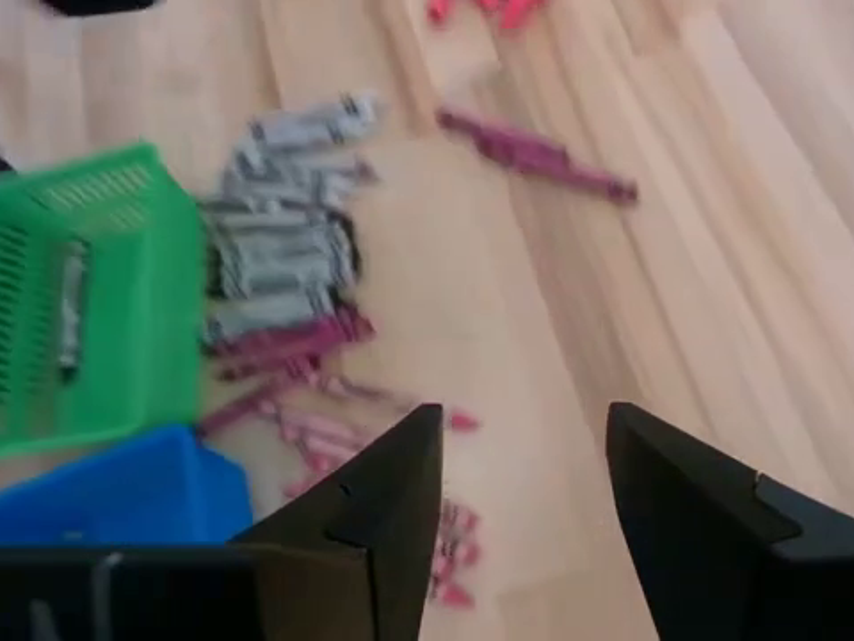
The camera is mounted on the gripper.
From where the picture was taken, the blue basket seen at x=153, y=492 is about 11 inches away.
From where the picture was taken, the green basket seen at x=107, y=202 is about 13 inches away.
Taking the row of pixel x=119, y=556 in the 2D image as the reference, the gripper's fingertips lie above it.
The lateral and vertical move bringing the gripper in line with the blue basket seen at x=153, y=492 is 7 inches to the left and 5 inches down.
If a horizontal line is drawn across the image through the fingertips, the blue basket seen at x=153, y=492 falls below it.
